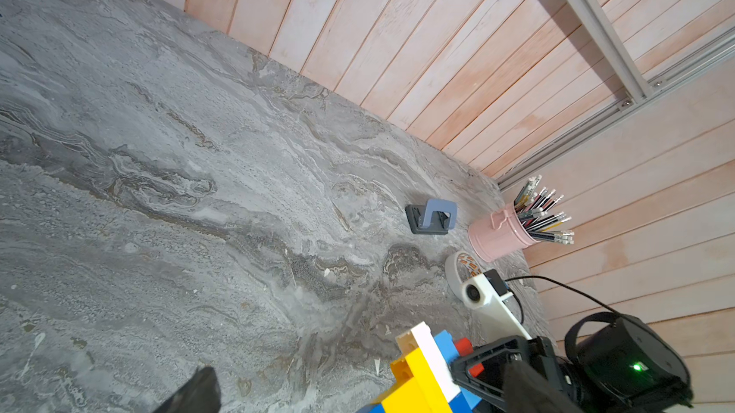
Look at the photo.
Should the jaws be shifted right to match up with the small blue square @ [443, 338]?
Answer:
yep
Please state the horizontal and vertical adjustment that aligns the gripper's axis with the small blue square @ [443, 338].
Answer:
right: 7.4 cm, down: 12.8 cm
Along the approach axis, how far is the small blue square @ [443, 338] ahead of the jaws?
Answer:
12.3 cm
